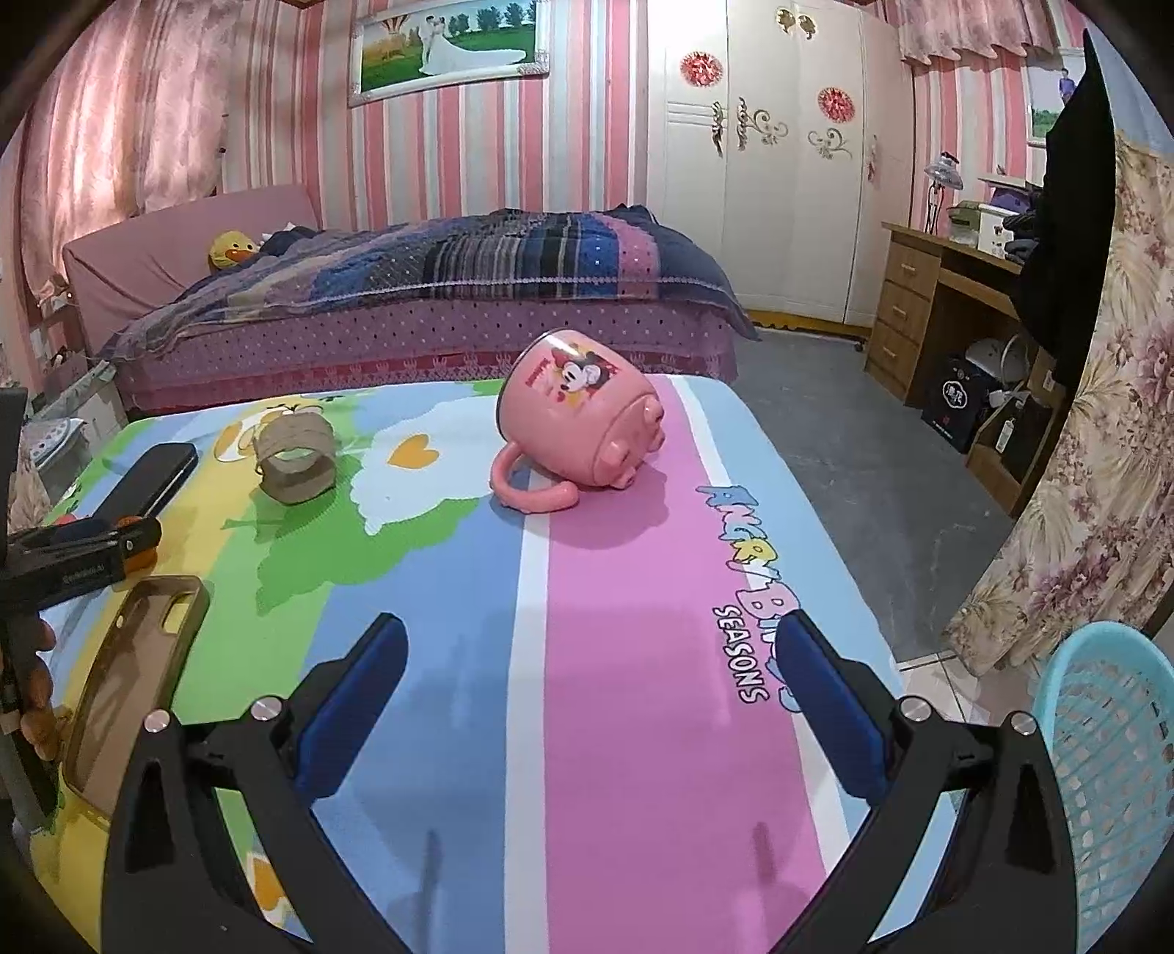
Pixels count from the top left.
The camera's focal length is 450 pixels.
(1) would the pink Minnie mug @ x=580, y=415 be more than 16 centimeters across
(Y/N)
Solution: N.
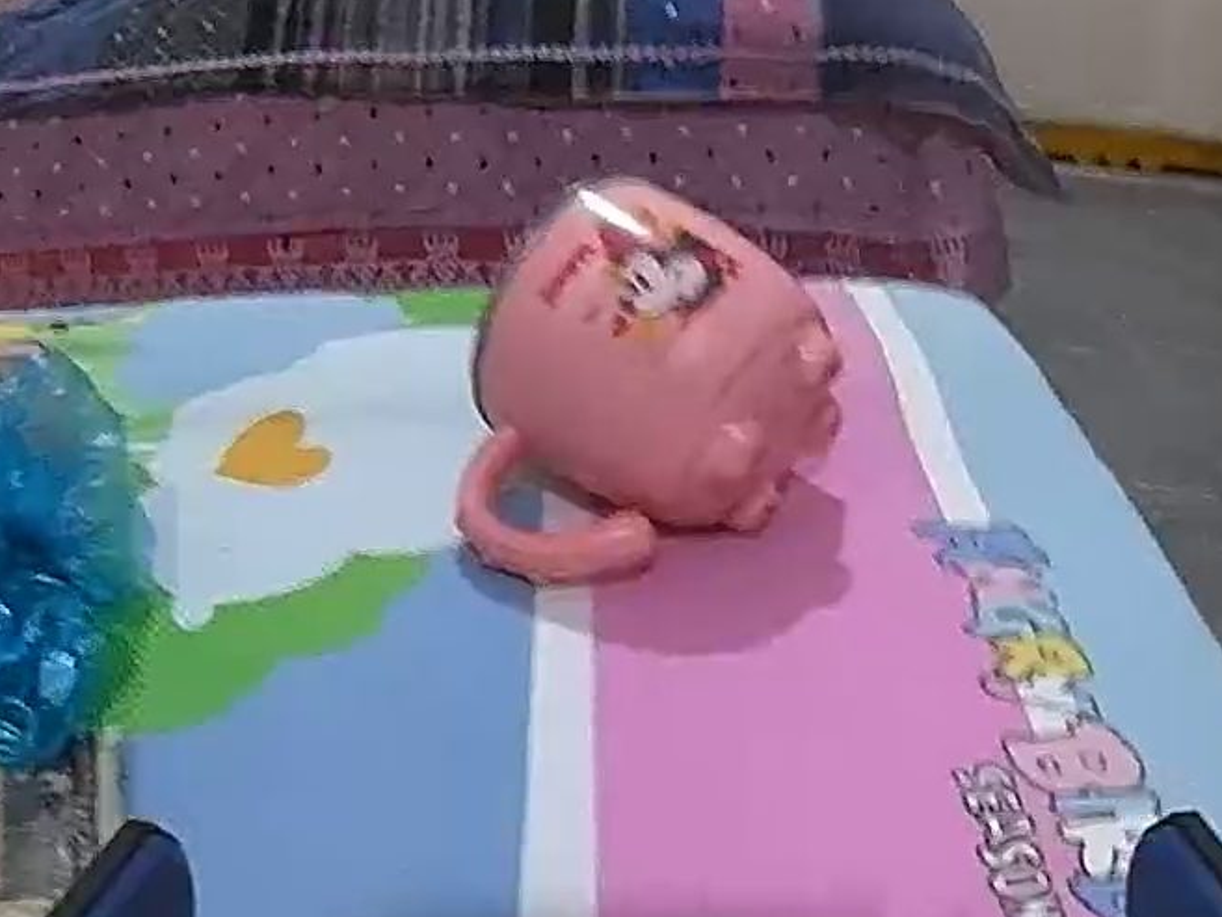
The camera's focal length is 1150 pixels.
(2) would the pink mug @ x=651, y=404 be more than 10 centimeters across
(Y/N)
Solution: N.
